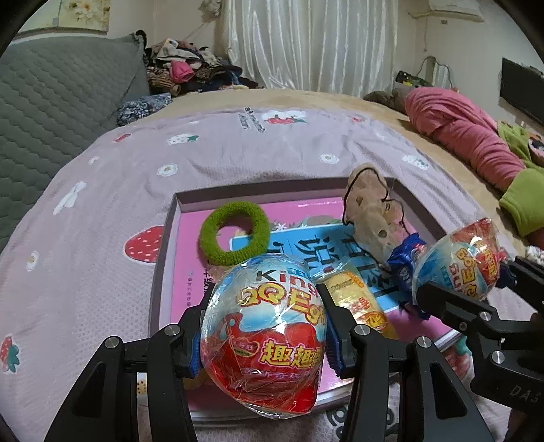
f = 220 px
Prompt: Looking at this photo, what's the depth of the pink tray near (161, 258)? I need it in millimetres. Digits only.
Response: 171

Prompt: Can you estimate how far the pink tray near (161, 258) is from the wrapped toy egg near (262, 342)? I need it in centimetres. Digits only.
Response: 14.6

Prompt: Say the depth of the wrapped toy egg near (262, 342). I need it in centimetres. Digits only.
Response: 6.1

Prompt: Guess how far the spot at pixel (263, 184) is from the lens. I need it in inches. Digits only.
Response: 10.0

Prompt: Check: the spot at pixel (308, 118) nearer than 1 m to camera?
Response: Yes.

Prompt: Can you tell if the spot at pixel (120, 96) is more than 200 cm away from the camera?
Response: No.

